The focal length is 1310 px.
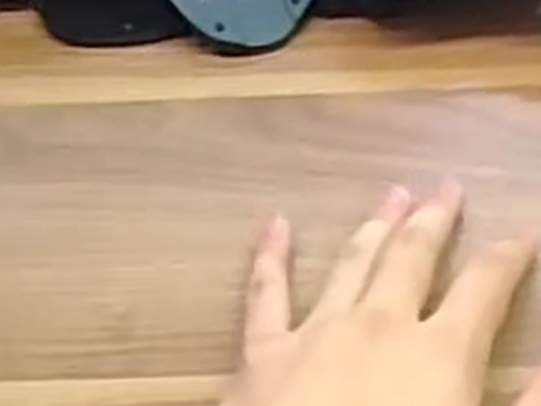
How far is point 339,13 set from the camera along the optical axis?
599mm

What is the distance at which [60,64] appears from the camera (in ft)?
1.938

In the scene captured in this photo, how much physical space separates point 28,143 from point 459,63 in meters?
0.191

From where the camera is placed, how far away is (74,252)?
50.2cm

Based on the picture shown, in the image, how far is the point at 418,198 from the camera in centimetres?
49.5

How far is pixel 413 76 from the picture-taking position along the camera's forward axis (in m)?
0.570

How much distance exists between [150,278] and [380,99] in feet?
0.446

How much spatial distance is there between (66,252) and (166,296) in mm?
49

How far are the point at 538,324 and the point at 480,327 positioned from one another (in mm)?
48

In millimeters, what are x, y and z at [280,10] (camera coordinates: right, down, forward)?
(5, -88, 594)

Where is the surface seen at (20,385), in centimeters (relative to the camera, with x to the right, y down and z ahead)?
(-8.5, 6.2, 44.8)

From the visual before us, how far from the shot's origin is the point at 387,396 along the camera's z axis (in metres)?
0.386

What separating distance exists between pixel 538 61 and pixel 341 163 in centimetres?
11.2

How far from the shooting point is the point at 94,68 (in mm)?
586

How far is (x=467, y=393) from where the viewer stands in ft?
1.290

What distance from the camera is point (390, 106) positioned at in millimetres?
553

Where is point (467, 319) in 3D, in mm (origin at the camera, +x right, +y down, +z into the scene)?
(63, 37, 417)
